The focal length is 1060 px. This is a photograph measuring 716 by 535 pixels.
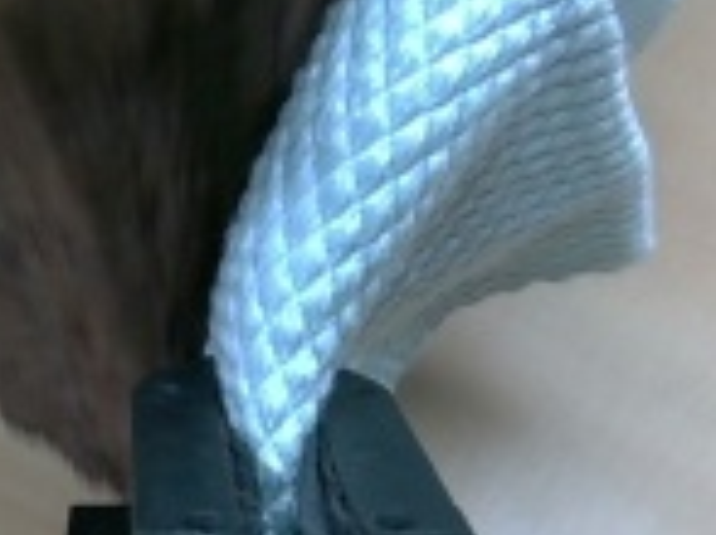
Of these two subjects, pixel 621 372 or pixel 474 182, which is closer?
pixel 474 182

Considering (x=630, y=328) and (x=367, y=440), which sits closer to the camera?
(x=367, y=440)

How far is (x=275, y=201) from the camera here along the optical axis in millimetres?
94

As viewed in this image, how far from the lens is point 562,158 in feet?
0.409

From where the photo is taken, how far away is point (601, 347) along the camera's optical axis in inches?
7.43

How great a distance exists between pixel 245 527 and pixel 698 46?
0.559 ft

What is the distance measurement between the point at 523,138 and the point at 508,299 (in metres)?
0.082

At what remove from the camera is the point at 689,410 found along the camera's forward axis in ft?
0.605

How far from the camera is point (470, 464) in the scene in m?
0.176

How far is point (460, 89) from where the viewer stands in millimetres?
94

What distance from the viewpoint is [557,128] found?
115 millimetres

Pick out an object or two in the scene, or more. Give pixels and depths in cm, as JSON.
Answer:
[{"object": "cloth", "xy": [455, 162], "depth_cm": 9.8}]

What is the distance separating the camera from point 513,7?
0.313 ft

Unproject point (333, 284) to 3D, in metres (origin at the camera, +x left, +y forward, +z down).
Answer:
(0.002, 0.093, 0.002)

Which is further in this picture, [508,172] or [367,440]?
[508,172]

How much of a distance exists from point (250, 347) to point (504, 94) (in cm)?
3.1

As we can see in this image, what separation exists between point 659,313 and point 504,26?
108 millimetres

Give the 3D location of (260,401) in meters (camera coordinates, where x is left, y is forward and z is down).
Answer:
(0.009, 0.092, 0.012)
